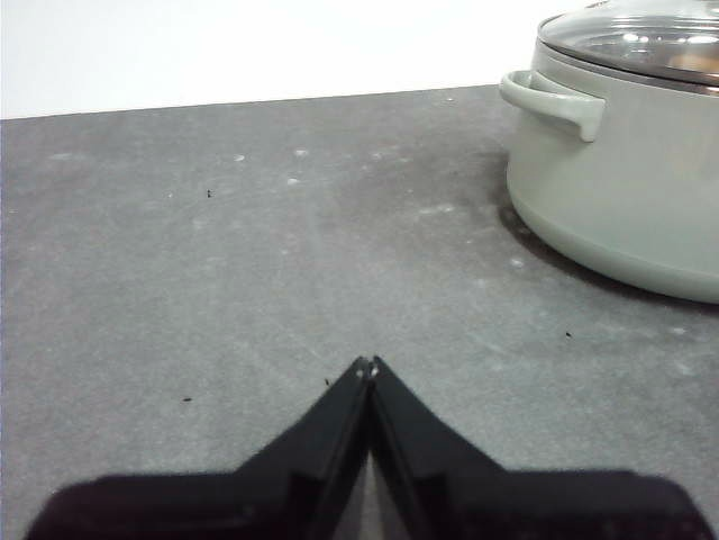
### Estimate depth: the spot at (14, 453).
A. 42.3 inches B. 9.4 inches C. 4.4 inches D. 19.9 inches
B

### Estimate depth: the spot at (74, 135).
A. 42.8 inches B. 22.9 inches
B

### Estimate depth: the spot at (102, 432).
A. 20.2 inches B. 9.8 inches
B

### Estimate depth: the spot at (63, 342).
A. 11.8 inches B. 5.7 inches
A

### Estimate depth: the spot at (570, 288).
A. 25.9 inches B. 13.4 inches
B

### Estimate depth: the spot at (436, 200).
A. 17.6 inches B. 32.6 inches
A

